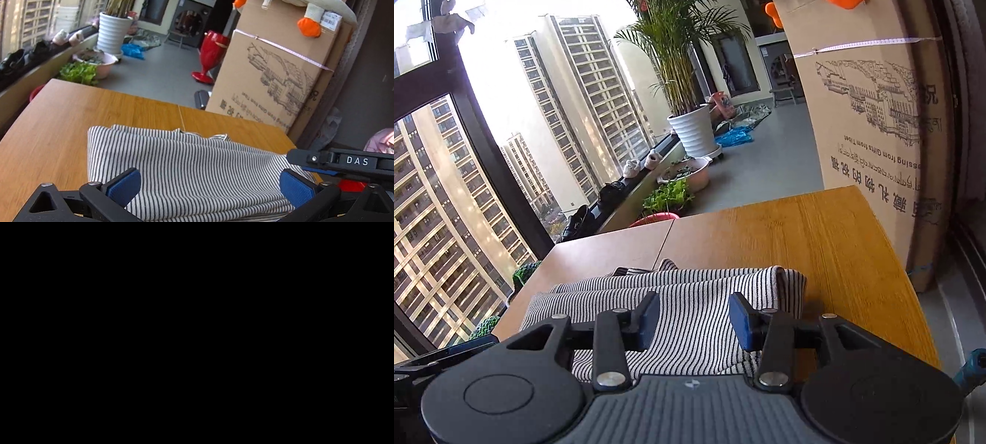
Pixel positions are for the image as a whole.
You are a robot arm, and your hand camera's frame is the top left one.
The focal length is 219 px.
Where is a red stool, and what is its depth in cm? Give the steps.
Pixel: (211, 55)
Edge pixels: (199, 82), (219, 33)
Size in pixels = √((219 - 199)² + (82 - 33)²) = 53 px
True size ≈ 53.4 cm
Depth = focal length · true size / size in pixels = 219 · 53.4 / 53 = 220.7 cm
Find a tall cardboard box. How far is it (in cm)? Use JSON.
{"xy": [278, 76], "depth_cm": 80.9}
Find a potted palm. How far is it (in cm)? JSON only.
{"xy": [115, 32], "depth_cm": 170.7}
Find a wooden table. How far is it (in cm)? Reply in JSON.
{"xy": [63, 112], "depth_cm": 28.0}
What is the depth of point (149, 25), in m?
3.545
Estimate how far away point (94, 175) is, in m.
0.178
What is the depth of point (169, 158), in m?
0.225
